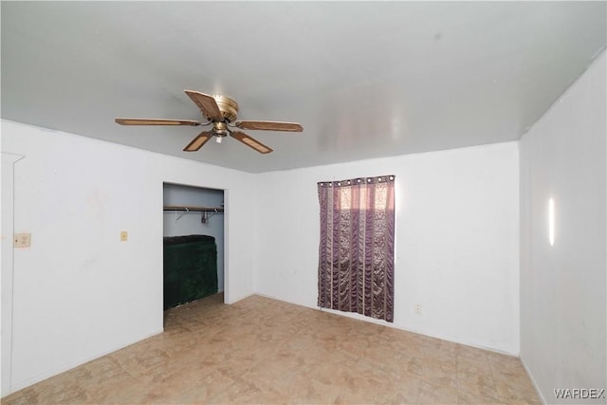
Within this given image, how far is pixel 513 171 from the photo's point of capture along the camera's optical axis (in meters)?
2.54

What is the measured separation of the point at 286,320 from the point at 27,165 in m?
3.18

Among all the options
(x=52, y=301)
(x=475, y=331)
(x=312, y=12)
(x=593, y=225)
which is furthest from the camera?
(x=475, y=331)

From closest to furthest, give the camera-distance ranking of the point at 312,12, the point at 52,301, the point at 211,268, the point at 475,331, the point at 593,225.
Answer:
the point at 312,12
the point at 593,225
the point at 52,301
the point at 475,331
the point at 211,268

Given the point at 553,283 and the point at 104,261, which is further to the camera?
the point at 104,261

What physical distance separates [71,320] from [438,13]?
11.7 feet

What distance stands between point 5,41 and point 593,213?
2.84 metres

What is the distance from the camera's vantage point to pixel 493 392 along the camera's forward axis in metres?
2.00

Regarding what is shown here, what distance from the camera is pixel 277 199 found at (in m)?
4.24

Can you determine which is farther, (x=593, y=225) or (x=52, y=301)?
(x=52, y=301)

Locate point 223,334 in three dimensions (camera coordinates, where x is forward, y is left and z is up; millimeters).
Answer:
(2984, 977, -1607)

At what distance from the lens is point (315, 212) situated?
12.6 feet

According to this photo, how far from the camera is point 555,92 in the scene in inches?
58.6

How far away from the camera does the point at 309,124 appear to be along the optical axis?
2.03 m

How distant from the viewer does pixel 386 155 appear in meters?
3.12

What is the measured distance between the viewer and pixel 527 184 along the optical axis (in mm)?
2230

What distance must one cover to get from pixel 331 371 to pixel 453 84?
248 cm

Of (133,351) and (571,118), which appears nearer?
(571,118)

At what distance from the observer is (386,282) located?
316 centimetres

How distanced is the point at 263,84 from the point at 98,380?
285 centimetres

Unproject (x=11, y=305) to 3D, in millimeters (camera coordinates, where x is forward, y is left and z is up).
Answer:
(2025, 2412, -855)

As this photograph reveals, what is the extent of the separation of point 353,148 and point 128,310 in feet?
10.3

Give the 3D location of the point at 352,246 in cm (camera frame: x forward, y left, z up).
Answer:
(343, -68, -61)
